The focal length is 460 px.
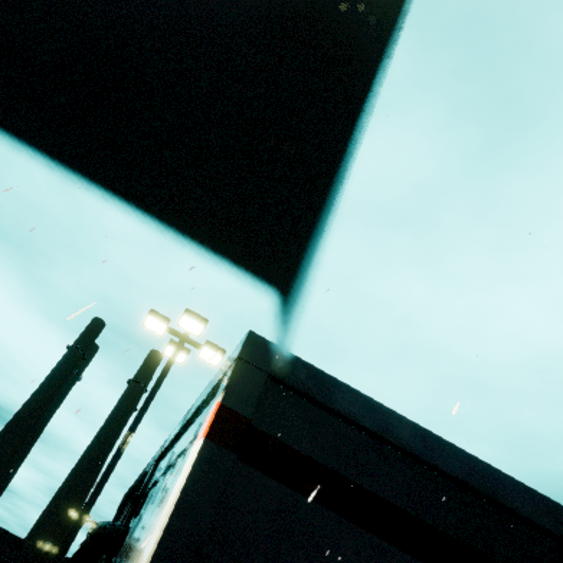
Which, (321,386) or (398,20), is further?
(321,386)

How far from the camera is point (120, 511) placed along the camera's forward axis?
2834cm

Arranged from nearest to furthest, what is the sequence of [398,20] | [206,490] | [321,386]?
[398,20]
[206,490]
[321,386]

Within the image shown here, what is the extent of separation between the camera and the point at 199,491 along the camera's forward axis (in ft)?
34.7

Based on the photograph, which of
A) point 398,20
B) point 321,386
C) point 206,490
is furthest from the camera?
point 321,386

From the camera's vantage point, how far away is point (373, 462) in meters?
13.2

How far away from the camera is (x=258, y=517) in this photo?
11.1 metres

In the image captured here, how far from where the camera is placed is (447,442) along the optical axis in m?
14.4

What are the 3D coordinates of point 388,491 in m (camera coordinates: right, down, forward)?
(2.73, 5.63, 12.94)

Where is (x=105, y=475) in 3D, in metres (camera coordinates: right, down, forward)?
(-3.96, 4.33, 10.05)

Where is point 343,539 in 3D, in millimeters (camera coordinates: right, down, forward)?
(1402, 6265, 11684)

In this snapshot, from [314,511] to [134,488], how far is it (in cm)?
1704

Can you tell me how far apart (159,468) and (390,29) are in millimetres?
22163

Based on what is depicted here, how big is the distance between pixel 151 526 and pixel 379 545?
20.1ft

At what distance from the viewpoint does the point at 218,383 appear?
14350mm

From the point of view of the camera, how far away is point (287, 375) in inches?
524

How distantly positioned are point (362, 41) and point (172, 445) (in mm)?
20613

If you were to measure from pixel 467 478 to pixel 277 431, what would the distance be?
5.79 m

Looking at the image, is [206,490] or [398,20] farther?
[206,490]

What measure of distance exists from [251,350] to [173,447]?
8.48m

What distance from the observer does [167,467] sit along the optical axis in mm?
17235

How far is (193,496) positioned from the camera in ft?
34.4
